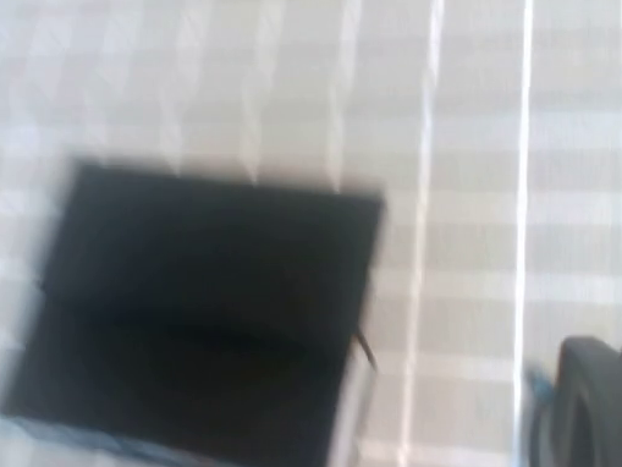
[request] Is point (554, 31) less than 20cm away from where the picture was taken? Format: JSON
[reply] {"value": false}
[request] From where this photo was taken, how far away is point (521, 270)? (Unit: cm) No need to be exact. Format: JSON
[reply] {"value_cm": 36}
[request] From point (25, 51), how far is point (279, 251)? (Unit: cm) No need to be exact. Format: JSON
[reply] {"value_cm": 27}
[request] Estimate how far from the lens point (279, 251) is. (Unit: cm) No need to be exact. Format: JSON
[reply] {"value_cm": 35}
[request] Check the photo: how much farther is point (25, 51) than point (439, 257)? (Unit: cm) No need to be exact. Format: JSON
[reply] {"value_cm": 14}
[request] Using depth, how far is point (554, 31) from point (210, 221)? (Unit: cm) No need to be exact. Format: JSON
[reply] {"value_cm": 21}
